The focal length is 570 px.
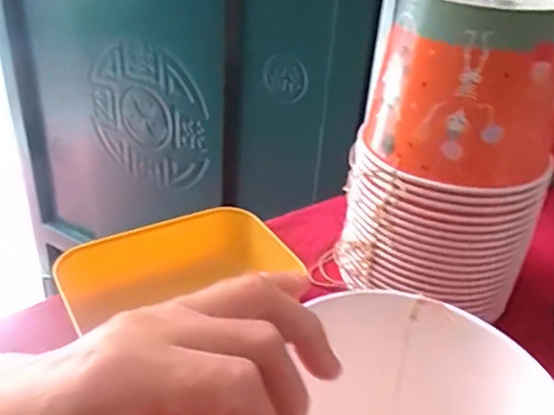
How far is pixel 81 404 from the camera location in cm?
18.3

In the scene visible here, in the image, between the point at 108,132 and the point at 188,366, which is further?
the point at 108,132

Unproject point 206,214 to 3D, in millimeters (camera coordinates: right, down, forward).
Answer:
(-70, 6, 559)

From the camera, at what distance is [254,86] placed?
0.83 meters

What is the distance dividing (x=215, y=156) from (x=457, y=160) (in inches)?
20.90

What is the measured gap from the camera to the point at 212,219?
1.835 feet

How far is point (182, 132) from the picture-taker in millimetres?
916

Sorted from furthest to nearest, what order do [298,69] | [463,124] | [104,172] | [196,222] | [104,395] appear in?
1. [104,172]
2. [298,69]
3. [196,222]
4. [463,124]
5. [104,395]

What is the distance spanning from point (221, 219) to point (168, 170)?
0.43m

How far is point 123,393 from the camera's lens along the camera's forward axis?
184 mm

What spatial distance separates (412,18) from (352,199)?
174 mm

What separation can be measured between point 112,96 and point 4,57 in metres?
0.56

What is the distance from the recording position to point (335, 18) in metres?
0.67

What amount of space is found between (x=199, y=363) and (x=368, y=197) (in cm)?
33.2

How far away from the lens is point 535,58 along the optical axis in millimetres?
400

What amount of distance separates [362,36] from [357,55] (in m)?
0.02

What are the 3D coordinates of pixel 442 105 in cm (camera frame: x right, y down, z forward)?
(12.3, -7.6, 42.7)

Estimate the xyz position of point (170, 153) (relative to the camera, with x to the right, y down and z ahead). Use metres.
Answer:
(-0.180, -0.091, 0.958)

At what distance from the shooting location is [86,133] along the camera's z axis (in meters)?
1.28

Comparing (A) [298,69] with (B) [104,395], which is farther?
(A) [298,69]

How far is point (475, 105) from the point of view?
0.42 m

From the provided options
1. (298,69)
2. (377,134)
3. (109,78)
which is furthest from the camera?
(109,78)

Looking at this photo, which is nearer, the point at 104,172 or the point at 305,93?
the point at 305,93
